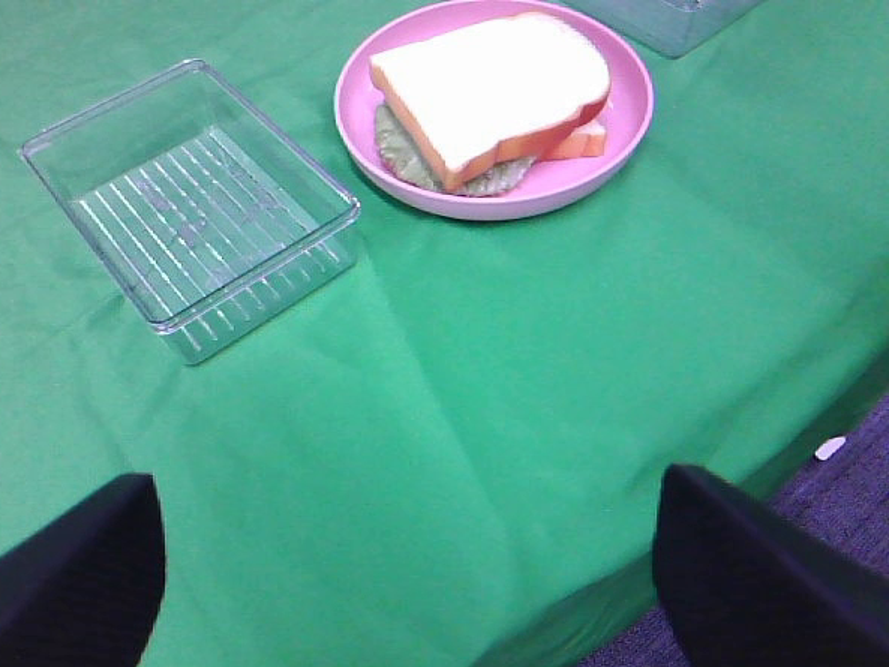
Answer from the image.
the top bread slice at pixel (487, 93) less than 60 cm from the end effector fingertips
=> yes
